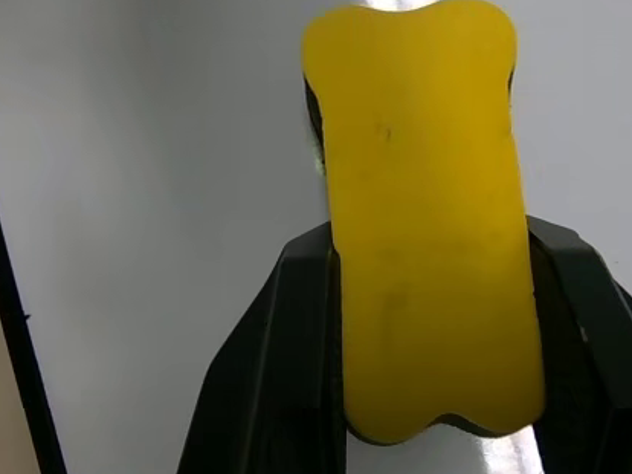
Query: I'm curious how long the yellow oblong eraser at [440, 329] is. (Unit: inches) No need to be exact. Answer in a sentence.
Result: At its longest, the yellow oblong eraser at [440, 329] measures roughly 2 inches.
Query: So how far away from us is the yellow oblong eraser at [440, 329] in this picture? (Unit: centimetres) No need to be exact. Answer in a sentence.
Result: The yellow oblong eraser at [440, 329] lies at roughly 8 centimetres from the camera.
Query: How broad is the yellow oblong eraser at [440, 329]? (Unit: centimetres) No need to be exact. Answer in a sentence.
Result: The width of the yellow oblong eraser at [440, 329] is 3 centimetres.
